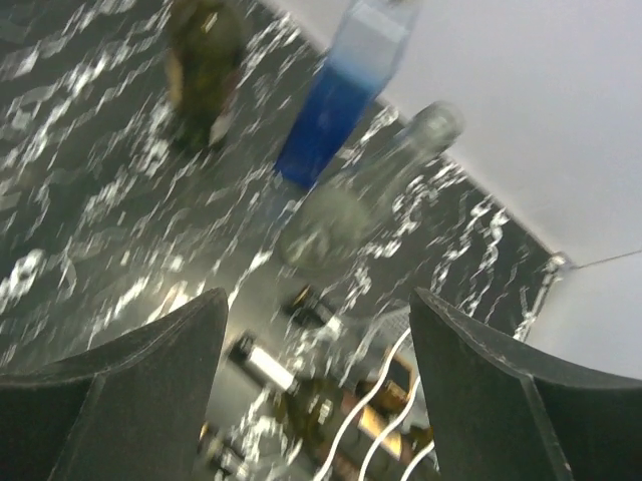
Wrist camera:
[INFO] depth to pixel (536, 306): 0.630 m
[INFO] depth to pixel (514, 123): 0.563 m
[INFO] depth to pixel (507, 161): 0.615 m
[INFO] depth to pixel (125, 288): 0.442 m
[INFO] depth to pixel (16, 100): 0.461 m
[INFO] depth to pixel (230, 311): 0.473 m
